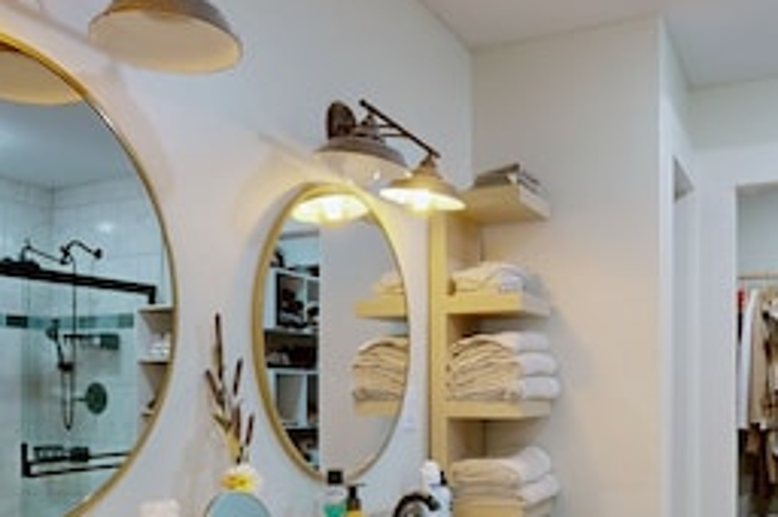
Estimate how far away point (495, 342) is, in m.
2.596
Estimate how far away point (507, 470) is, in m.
2.570
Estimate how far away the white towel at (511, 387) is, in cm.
256.1
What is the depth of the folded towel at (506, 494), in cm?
256.2
